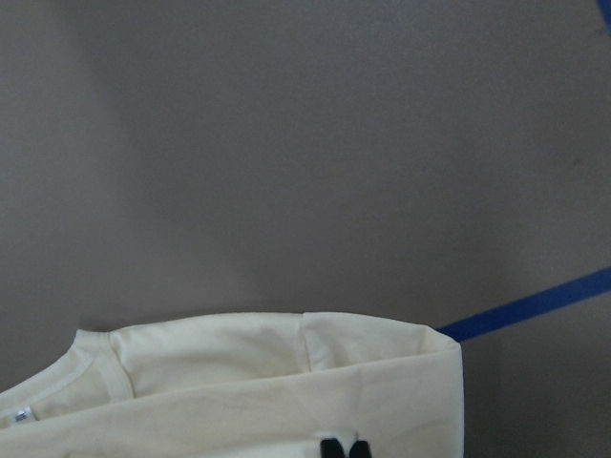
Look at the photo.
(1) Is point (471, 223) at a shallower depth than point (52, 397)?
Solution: Yep
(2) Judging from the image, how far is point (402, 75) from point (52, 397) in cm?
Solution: 26.9cm
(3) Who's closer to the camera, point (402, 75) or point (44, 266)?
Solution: Point (402, 75)
